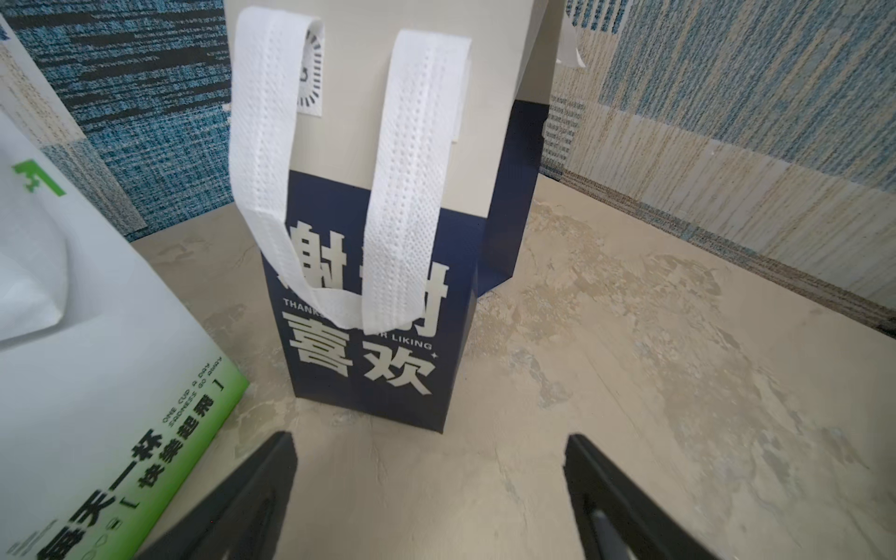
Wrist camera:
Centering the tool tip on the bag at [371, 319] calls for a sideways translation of 1.0 in left.
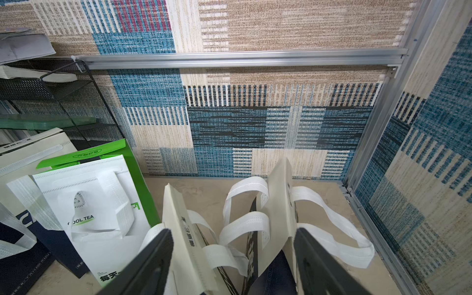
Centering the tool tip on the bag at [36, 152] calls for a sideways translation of 14.2 in left.
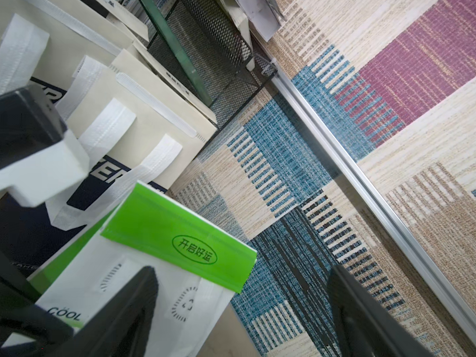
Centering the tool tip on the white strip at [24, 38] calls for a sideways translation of 7.5 in left.
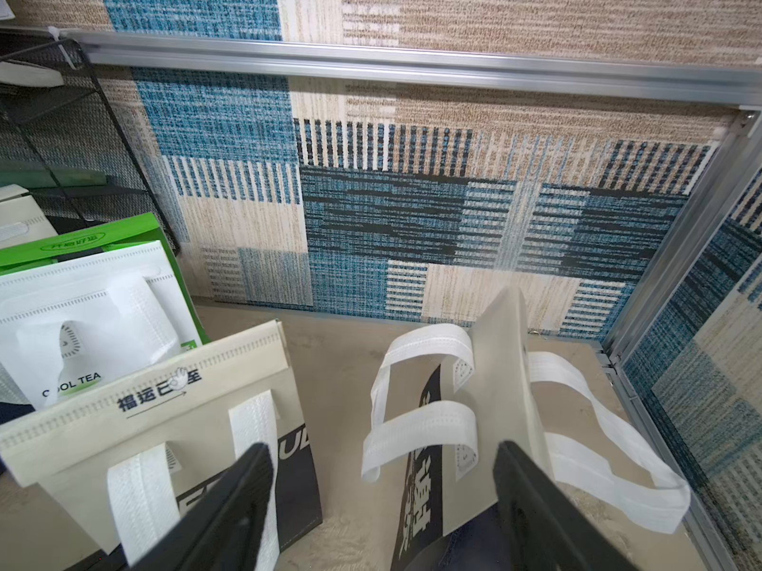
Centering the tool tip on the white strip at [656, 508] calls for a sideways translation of 6.7 in right.
